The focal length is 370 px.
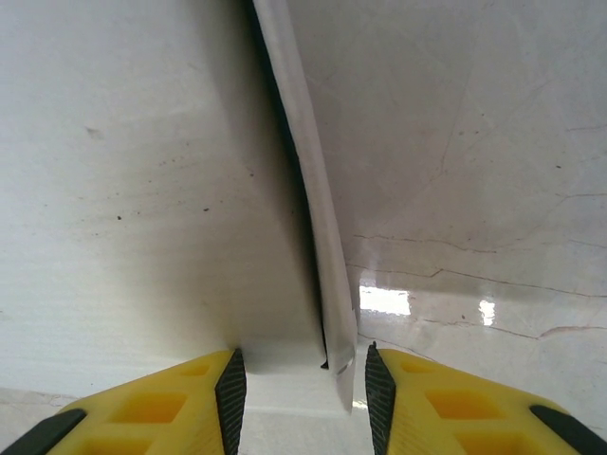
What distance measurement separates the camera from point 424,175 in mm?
95

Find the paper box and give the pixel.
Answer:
[142,190]

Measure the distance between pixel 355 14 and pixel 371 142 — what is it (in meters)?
0.030

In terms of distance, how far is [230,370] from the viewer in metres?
0.080

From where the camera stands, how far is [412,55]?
0.281 feet

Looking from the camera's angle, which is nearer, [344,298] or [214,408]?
[214,408]

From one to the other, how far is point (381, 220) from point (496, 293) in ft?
0.124

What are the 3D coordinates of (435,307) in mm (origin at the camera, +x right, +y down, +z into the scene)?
(40, 23, 109)

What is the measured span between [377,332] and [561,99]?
0.256 ft

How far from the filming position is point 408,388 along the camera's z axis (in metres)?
0.068

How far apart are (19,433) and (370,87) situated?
0.237 metres

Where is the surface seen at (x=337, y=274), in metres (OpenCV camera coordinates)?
(0.011, 0.013, 0.109)

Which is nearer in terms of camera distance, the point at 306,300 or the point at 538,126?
the point at 538,126

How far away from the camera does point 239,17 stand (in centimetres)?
8.9

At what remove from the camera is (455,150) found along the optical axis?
9.1 cm

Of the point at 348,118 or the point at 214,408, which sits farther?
the point at 348,118

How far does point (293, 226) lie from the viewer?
10.4 cm

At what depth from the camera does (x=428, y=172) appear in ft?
0.311
